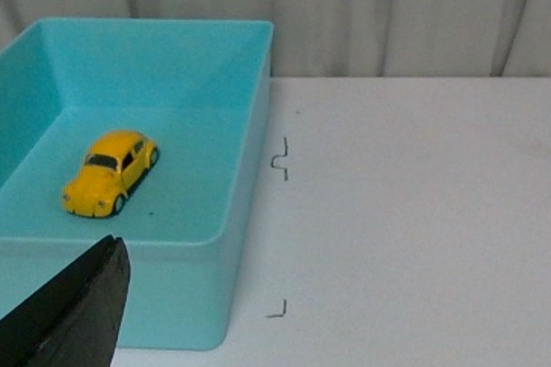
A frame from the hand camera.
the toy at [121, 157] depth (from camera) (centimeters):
48.5
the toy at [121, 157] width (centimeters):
4.5
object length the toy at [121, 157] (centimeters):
8.2
